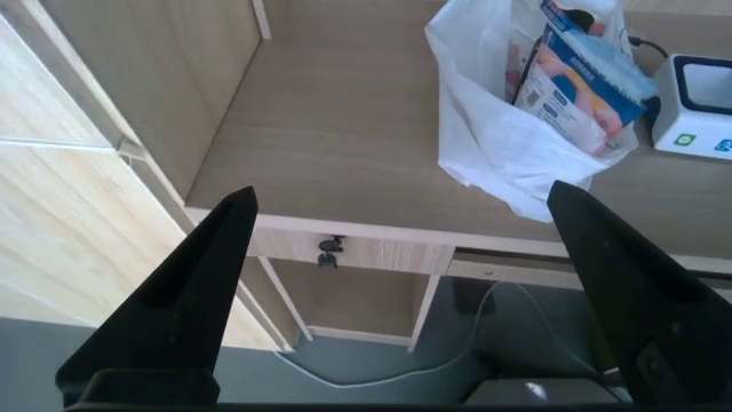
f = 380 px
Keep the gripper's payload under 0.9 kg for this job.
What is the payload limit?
0.9 kg

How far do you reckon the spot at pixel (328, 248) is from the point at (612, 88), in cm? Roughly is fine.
32

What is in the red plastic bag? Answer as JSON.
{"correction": "The plastic bag is white, not red", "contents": "a blue and white packet, among other things"}

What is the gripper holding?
The gripper doesn't appear to be holding anything.

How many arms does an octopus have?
An octopus has eight arms.

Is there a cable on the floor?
Yes, a pale cable runs across the floor.

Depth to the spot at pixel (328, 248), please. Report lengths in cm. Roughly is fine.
45

